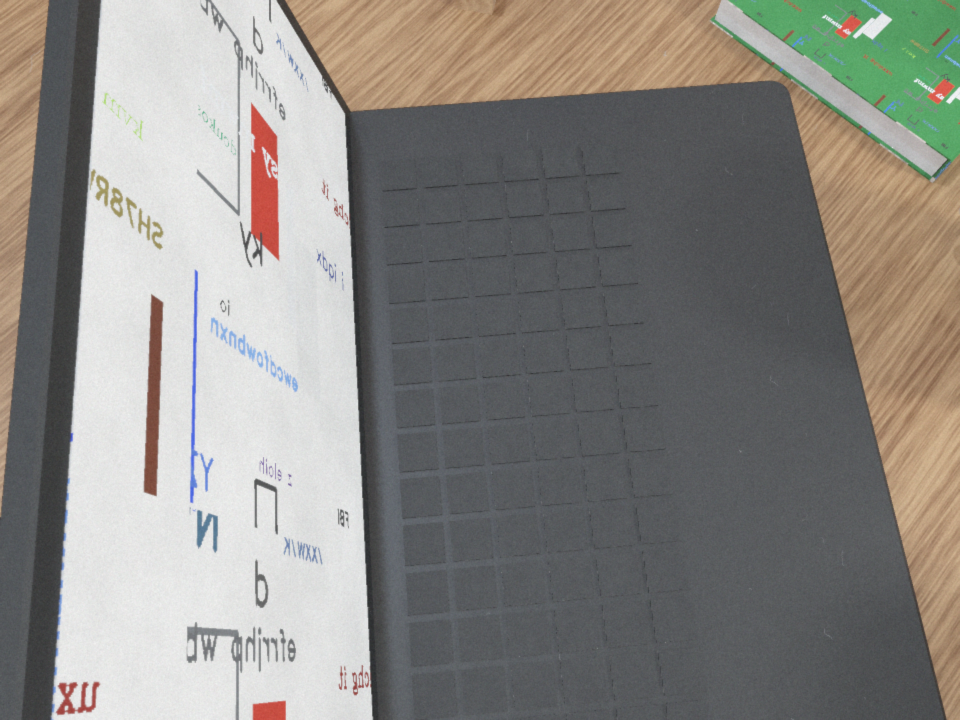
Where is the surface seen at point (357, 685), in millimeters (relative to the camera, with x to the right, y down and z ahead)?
(-44, 116, 315)

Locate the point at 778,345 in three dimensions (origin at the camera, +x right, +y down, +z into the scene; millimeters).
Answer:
(130, -6, 384)

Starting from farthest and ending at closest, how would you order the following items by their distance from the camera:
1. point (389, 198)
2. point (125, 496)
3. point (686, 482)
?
1. point (389, 198)
2. point (686, 482)
3. point (125, 496)

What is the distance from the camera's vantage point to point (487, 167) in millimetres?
413

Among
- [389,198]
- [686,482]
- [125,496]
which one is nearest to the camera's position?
[125,496]

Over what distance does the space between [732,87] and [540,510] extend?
0.23m

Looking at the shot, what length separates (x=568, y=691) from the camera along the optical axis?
1.099 feet

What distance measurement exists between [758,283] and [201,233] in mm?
250

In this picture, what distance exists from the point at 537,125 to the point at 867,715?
28.8 centimetres

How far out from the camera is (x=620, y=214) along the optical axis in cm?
40.5

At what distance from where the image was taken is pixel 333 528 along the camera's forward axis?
0.32 m

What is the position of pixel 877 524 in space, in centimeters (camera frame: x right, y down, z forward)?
(16.1, 6.7, 35.8)

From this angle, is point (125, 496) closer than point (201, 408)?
Yes

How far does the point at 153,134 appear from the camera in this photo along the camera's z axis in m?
0.23

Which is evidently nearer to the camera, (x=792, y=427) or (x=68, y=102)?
(x=68, y=102)

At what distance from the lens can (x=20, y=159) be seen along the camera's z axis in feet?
1.41

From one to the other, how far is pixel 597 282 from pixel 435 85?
13.7 cm

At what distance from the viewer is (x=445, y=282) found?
1.288 ft

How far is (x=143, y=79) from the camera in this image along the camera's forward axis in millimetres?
230

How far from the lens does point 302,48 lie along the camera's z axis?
36.6 cm

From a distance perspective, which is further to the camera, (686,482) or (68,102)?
(686,482)

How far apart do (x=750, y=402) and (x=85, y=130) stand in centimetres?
27.8

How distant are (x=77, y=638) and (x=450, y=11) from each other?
37.8cm
